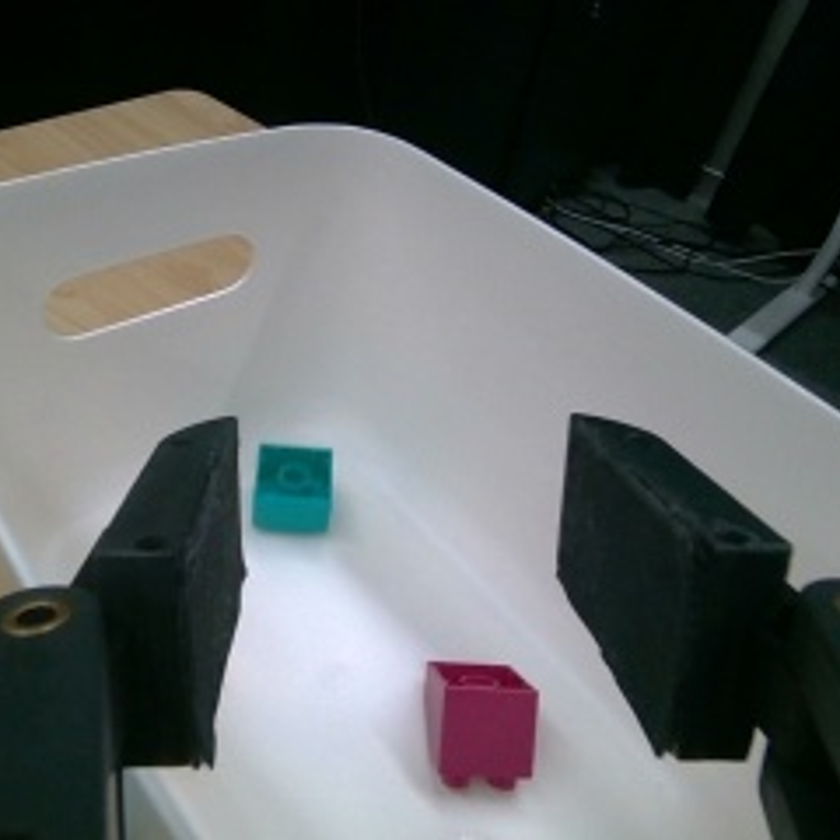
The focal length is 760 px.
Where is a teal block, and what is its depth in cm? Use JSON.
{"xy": [295, 467], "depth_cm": 32.4}
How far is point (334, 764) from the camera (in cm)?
25.7
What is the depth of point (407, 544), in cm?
32.5
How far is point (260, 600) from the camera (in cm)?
29.8
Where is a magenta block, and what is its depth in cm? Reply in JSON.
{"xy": [481, 701], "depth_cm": 24.3}
